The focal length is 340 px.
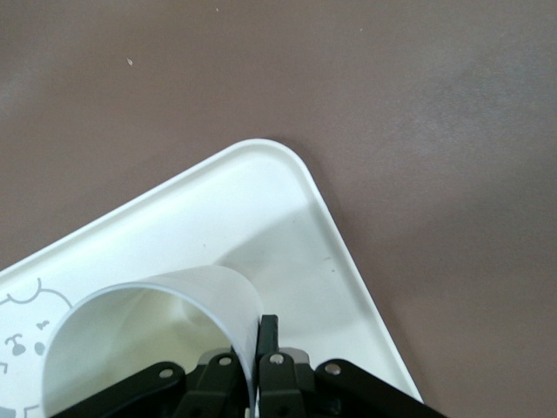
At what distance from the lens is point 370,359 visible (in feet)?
0.674

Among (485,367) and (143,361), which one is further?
(485,367)

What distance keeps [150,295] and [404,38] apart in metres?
0.204

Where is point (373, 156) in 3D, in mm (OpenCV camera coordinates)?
(56, -32, 202)

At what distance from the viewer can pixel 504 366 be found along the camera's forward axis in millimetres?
199

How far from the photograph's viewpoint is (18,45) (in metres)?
0.226

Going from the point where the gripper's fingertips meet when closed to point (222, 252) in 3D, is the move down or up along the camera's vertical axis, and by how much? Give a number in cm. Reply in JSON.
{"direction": "up", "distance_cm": 3.3}

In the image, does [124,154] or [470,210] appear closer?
[470,210]

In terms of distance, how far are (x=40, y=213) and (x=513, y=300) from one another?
0.310m

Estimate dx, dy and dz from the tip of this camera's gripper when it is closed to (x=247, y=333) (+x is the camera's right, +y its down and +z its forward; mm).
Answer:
(-2, -10, -28)

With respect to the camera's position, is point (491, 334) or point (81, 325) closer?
point (81, 325)

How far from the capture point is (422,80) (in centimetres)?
19.6

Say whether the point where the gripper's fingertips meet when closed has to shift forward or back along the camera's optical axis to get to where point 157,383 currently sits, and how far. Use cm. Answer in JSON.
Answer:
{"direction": "back", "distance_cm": 6.0}

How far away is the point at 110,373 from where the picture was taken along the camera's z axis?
0.147 metres

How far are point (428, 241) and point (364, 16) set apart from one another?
0.457ft

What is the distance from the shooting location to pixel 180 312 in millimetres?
196

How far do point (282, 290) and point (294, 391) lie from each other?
0.117 metres

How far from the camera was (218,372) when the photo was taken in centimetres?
11.0

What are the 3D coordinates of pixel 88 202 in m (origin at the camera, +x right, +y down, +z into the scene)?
(-0.130, -0.005, 0.227)

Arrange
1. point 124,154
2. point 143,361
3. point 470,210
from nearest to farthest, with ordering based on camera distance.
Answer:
1. point 143,361
2. point 470,210
3. point 124,154

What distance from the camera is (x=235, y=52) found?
208 mm

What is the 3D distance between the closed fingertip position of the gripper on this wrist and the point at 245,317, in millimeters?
28

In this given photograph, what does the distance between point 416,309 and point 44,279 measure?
0.249 meters

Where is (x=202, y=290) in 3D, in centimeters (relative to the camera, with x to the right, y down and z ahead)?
(-3.0, 3.1, 12.9)

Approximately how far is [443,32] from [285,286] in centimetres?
17.6

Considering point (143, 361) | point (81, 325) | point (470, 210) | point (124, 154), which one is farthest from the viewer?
point (124, 154)

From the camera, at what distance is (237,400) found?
4.33 inches
